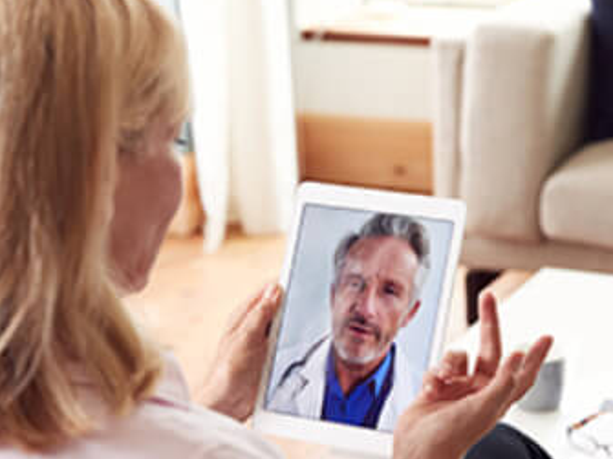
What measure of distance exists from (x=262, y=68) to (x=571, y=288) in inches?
70.8

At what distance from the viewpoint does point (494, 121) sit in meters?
3.12

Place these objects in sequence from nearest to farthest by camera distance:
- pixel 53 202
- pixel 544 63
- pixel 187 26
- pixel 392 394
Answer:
pixel 53 202 → pixel 392 394 → pixel 544 63 → pixel 187 26

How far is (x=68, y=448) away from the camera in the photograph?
843mm

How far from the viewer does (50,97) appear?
0.82m

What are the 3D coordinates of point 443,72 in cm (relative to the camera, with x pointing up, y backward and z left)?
(35, -321, -31)

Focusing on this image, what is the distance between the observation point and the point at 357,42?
4296 mm

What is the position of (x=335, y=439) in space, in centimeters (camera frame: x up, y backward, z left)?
(-21, -145, -3)

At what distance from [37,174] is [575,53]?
2520 mm

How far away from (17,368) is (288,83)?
3253 millimetres

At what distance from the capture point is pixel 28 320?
0.82m

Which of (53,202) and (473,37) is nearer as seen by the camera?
(53,202)

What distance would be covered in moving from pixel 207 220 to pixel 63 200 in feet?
10.3

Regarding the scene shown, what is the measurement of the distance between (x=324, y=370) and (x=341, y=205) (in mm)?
185

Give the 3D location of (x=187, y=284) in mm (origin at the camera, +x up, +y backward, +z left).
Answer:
(-139, -3635, 302)

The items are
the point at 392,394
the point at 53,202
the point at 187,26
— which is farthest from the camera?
the point at 187,26

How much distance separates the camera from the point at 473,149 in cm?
316

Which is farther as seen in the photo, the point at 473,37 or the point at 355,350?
the point at 473,37

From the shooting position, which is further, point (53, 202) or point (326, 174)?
point (326, 174)

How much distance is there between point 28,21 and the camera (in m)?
0.83

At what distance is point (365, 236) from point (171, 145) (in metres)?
0.58

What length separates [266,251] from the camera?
3.92m

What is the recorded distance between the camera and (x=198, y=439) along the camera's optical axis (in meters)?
0.84
